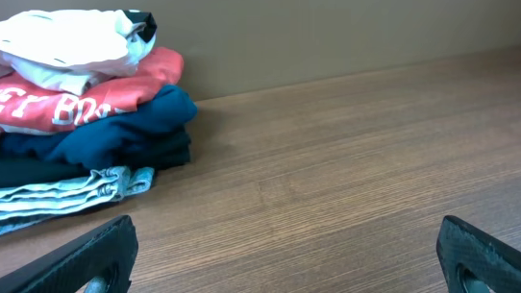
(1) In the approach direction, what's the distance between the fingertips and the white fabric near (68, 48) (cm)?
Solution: ~25.8 cm
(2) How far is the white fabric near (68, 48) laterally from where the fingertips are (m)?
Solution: 0.237 m to the left
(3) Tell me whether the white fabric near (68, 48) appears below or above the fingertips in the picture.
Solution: above
